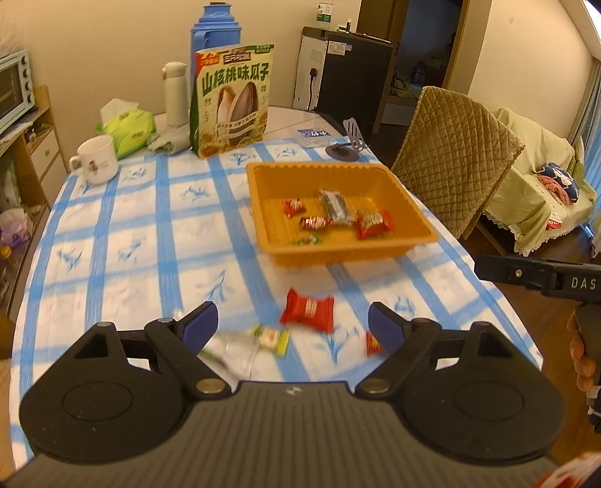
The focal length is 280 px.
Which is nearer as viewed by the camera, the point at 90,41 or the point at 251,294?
the point at 251,294

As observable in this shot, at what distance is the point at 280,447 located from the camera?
41 millimetres

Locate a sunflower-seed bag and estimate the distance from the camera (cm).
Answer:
(232, 100), 54.3 cm

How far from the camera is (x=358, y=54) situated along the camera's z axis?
2.975ft

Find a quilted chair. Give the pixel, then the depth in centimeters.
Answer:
(450, 149), 83.9 centimeters

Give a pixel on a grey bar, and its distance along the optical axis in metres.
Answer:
(335, 207), 0.478 metres

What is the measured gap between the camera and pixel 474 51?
1325mm

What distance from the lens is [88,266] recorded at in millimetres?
348

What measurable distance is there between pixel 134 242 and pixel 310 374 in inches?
12.96

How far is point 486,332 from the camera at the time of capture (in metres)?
0.07

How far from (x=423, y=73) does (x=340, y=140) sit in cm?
409.7

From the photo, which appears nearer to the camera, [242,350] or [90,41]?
[242,350]

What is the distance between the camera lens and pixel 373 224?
1.475 ft

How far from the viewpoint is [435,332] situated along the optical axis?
3.25 inches

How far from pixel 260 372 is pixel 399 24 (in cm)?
301.1

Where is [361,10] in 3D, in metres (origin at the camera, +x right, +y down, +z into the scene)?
(0.648, -2.161, 1.950)

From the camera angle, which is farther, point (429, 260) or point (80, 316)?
point (429, 260)

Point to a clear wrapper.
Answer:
[235, 351]

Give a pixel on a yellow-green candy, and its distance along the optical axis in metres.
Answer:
[274, 339], 0.309 metres

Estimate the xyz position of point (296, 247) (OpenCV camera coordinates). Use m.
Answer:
(0.004, 0.012, 0.342)

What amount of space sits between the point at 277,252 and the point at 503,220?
77.58 inches

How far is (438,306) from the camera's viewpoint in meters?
0.38

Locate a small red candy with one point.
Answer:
(372, 344)
